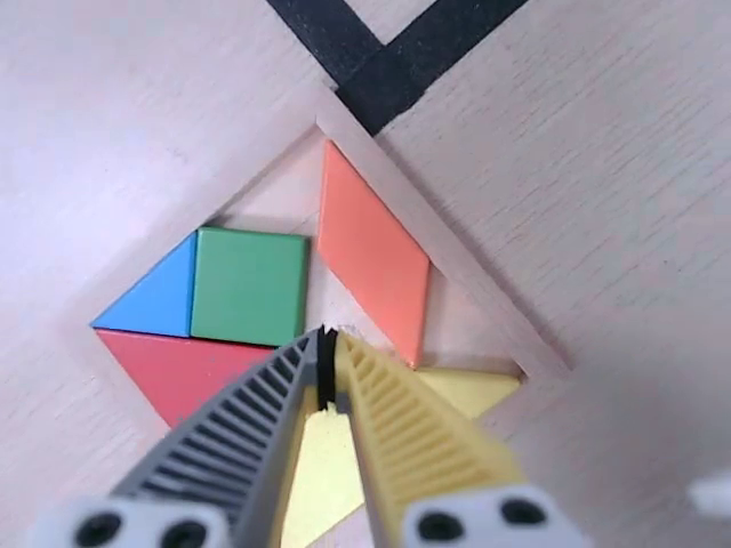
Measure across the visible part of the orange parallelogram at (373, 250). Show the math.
Actual size ≈ 2.6 cm
Opposite edges: (339, 280), (402, 227)
Apparent size = √((402 − 339)² + (280 − 227)²) = 82 px
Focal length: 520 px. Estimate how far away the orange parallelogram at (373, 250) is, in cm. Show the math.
Distance from the camera = focal length × actual size / apparent size = 520 × 2.6 / 82 = 16.5 cm
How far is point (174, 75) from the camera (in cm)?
17.3
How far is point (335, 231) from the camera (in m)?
0.16
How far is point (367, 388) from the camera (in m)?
0.10
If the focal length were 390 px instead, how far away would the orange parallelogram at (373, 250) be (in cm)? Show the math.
Distance from the camera = focal length × actual size / apparent size = 390 × 2.6 / 82 = 12.4 cm
